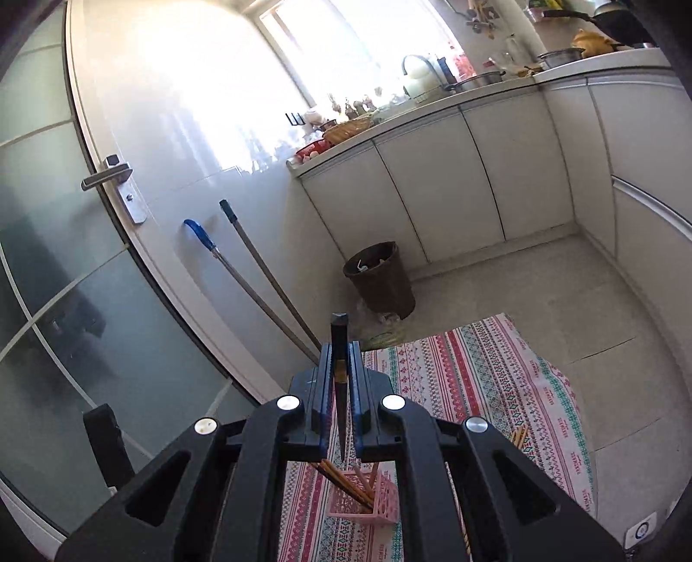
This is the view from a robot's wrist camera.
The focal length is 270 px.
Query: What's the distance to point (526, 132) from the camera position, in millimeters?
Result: 758 mm.
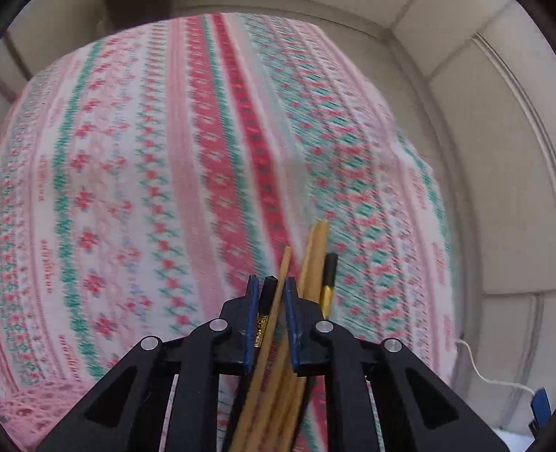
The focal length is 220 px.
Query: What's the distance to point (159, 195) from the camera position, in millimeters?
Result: 128 mm.
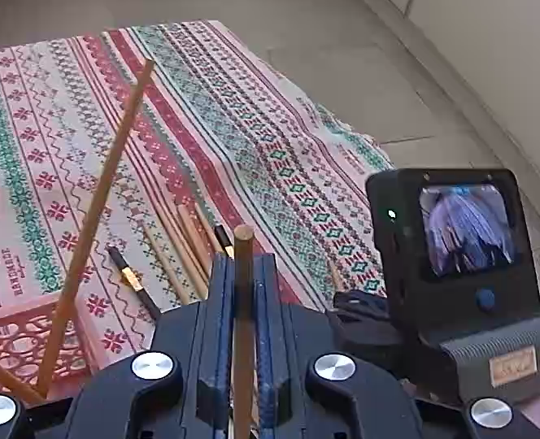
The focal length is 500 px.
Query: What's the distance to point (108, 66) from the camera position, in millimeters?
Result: 467 mm.
